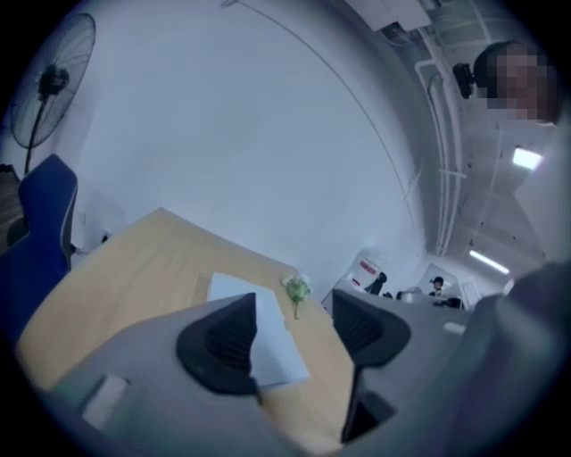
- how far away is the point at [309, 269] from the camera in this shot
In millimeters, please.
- The point at [309, 269] sits about 1175 mm away.
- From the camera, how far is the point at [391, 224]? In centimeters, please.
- I'd say 158.2 cm.
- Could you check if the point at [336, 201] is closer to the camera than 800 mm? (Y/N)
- N
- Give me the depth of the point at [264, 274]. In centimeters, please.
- I'd say 75.6 cm.
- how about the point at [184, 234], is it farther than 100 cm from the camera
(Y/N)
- N
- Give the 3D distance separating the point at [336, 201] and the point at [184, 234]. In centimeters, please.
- About 107.0 cm apart.
